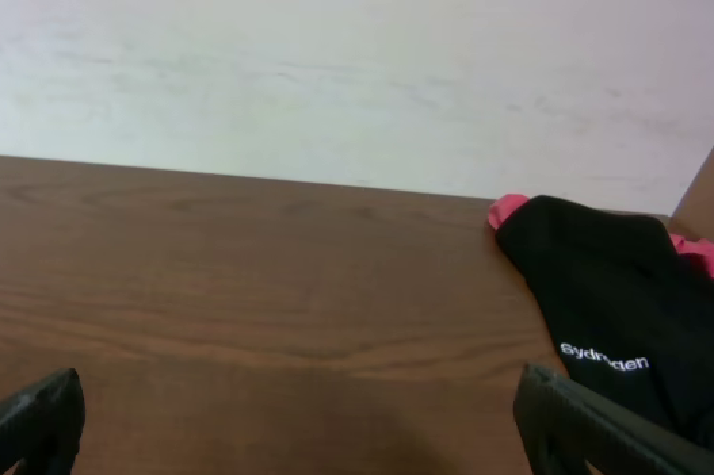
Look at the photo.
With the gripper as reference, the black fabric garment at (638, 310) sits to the right.
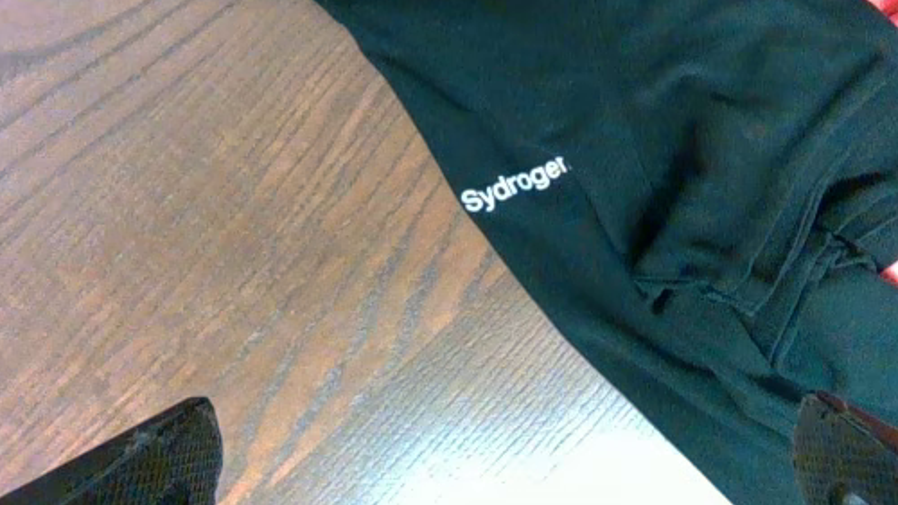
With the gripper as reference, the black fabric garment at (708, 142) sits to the right.
